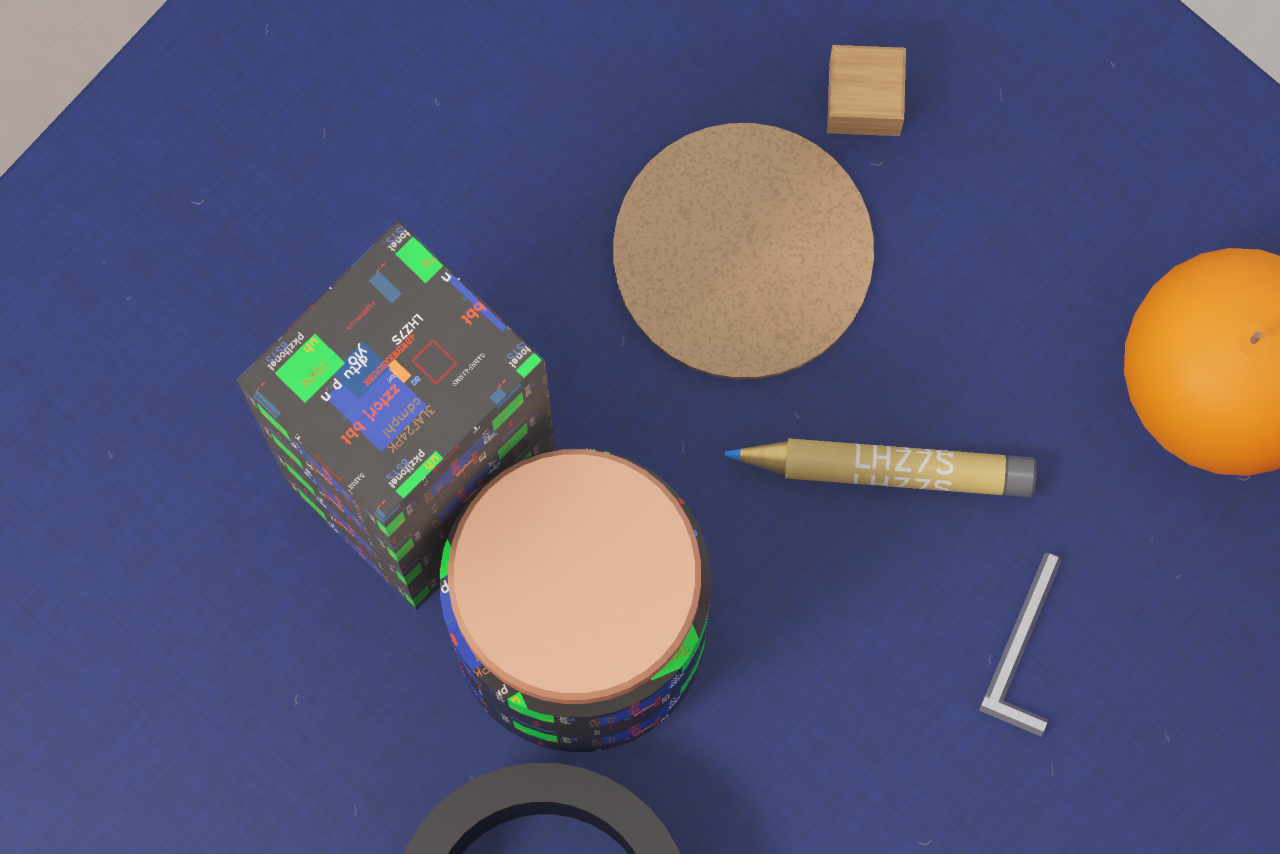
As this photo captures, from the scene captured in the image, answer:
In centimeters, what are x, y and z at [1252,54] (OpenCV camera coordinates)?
(34.5, -21.0, 238.6)

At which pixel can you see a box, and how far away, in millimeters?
(398, 406), 1321 millimeters

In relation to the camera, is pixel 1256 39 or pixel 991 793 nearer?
pixel 991 793

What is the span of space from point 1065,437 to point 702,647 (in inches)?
6.41

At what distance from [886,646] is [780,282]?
137 mm

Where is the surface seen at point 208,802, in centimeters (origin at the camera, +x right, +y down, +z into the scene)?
(-15.3, 13.3, 149.7)

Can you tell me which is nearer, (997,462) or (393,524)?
(393,524)

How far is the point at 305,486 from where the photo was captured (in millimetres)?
1455

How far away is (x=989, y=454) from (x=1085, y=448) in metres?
0.037

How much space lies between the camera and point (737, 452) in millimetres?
1510

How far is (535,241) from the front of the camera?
1.534 metres

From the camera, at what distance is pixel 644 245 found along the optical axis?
152.9cm

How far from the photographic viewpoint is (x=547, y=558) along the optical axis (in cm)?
137.7

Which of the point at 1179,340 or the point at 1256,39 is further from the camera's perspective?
the point at 1256,39

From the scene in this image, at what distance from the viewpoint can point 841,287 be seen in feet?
5.008

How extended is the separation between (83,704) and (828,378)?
11.44 inches

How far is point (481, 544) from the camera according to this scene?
1.378 m

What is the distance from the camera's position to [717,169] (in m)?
1.534

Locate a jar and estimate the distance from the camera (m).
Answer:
(577, 598), 1.375 m
